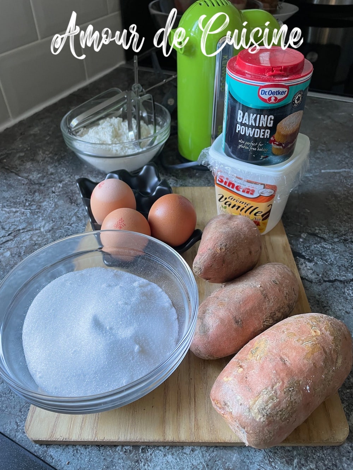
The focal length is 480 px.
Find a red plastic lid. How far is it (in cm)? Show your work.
Position in the image: (270, 64)
Edges: (228, 63), (311, 65)
Span in the image = √((311 − 228)² + (65 − 63)²) = 83 px
Physical span ≈ 7.3 cm
Distance from the camera = focal length × physical span ÷ span in the image = 480 × 7.3 ÷ 83 = 42.2 cm
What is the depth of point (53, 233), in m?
0.514
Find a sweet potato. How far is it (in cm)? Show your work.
Position in the image: (244, 310)
Edges: (192, 350), (292, 273)
Span in the image = √((292 − 192)² + (350 − 273)²) = 126 px
Physical span ≈ 10.3 cm
Distance from the camera = focal length × physical span ÷ span in the image = 480 × 10.3 ÷ 126 = 39.2 cm
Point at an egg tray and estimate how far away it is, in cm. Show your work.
Position in the image: (142, 193)
Edges: (78, 178), (201, 231)
Span in the image = √((201 − 78)² + (231 − 178)²) = 134 px
Physical span ≈ 14.6 cm
Distance from the camera = focal length × physical span ÷ span in the image = 480 × 14.6 ÷ 134 = 52.3 cm
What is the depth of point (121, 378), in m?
0.358
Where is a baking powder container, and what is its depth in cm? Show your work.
Position in the image: (264, 104)
Edges: (251, 162), (277, 47)
Span in the image = √((277 − 251)² + (162 − 47)²) = 118 px
Physical span ≈ 10.6 cm
Distance from the camera = focal length × physical span ÷ span in the image = 480 × 10.6 ÷ 118 = 43.1 cm
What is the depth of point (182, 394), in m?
0.374
